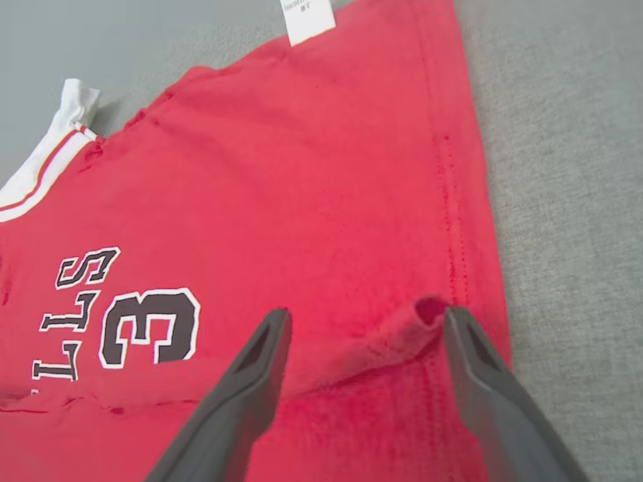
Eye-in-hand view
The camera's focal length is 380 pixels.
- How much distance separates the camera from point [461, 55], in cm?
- 15.5 cm from the camera.
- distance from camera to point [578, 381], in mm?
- Around 97 mm.
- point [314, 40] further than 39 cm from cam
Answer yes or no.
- no
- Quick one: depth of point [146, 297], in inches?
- The camera is 8.1 in from point [146, 297].
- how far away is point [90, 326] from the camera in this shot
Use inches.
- Somewhere near 8.9 in.
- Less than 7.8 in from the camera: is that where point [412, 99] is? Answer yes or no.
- yes
